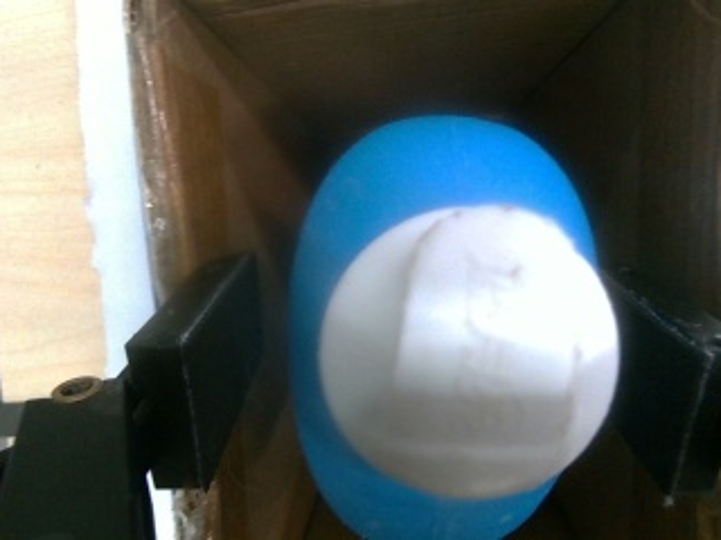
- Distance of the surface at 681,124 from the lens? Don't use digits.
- nine centimetres
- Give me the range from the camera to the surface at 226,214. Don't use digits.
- ten centimetres
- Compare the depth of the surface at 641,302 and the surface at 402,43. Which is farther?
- the surface at 402,43
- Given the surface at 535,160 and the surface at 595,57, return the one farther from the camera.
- the surface at 595,57
